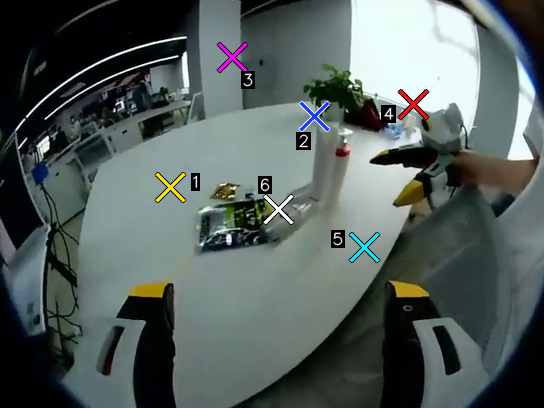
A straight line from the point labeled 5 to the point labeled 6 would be 19.4 centimeters long.
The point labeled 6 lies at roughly 38.9 centimeters from the camera.
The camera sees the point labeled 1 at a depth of 46.5 centimeters.
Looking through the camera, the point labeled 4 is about 146.9 centimeters away.
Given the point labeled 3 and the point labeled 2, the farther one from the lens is the point labeled 3.
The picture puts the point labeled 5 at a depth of 30.6 centimeters.
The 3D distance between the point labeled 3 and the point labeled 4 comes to 274.5 centimeters.
